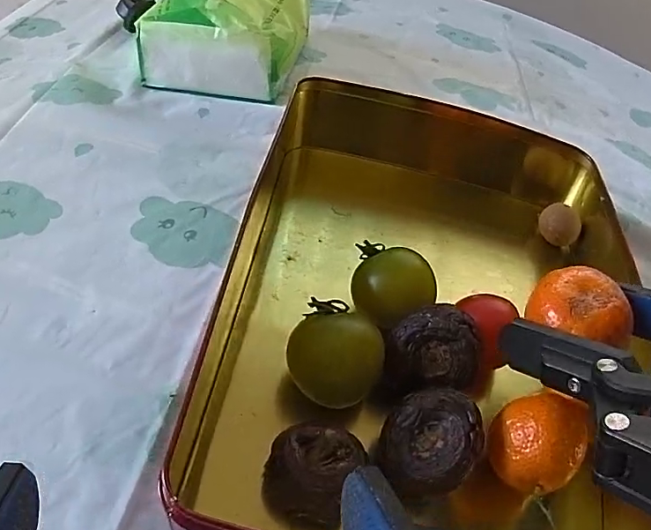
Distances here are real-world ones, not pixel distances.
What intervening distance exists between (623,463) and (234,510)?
0.129 m

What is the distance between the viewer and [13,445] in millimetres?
173

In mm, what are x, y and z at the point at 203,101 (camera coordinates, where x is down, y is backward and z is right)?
(-109, -343, -76)

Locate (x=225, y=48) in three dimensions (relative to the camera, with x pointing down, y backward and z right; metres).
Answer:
(-0.140, -0.327, -0.058)

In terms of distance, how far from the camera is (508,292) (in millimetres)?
270

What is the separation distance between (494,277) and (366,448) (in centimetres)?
12.3

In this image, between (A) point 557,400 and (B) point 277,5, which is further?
(B) point 277,5

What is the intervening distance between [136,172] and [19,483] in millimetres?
226

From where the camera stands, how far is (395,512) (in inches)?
3.74

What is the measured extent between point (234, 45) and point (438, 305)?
0.714 ft

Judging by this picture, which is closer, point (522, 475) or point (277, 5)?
point (522, 475)

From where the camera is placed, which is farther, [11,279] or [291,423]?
[11,279]

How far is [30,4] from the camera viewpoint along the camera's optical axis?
46.0 cm

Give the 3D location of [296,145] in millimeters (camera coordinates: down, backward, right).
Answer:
(-70, -312, -15)

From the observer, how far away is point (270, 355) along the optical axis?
0.720 ft

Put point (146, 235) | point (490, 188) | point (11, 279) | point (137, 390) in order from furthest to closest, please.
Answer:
point (490, 188)
point (146, 235)
point (11, 279)
point (137, 390)

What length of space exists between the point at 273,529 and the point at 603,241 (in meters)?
0.213

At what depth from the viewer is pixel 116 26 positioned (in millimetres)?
422

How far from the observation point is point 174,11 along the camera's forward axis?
321 millimetres

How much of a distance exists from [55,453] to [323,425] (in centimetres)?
10.1

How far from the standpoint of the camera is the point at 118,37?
0.405 meters

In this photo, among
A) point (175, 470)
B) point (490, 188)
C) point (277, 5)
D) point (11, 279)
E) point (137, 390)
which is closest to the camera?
point (175, 470)

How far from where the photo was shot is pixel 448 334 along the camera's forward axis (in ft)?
0.657
